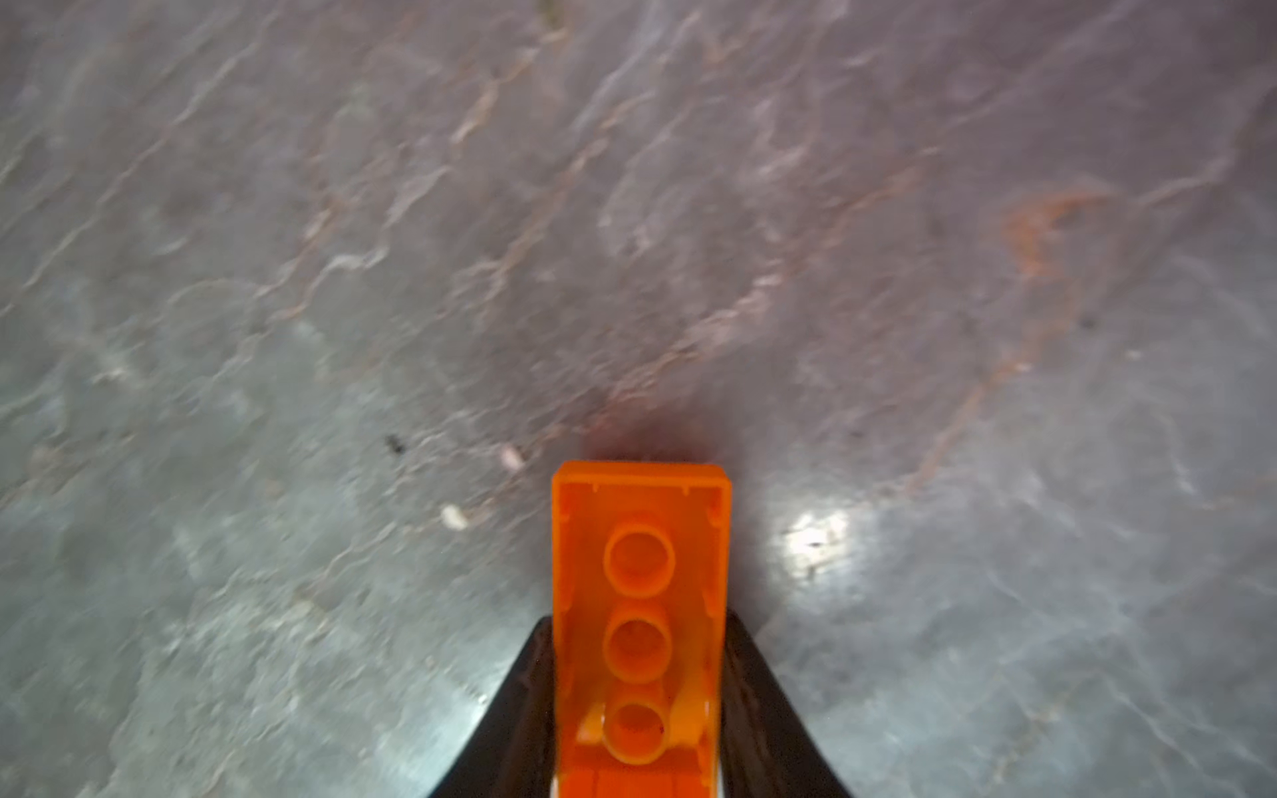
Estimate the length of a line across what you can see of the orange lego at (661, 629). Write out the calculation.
Physical size ≈ 3.0 cm
Opposite edges: (553, 629), (723, 629)
Size in the image = 723 - 553 = 170 px
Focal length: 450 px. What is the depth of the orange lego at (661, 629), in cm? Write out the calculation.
Depth = focal length × physical size / size in the image = 450 × 3.0 / 170 = 7.9 cm
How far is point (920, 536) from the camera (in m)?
0.092
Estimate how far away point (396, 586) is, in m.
0.100
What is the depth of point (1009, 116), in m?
0.083
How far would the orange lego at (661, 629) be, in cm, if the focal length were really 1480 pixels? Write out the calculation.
Depth = focal length × physical size / size in the image = 1480 × 3.0 / 170 = 26.1 cm
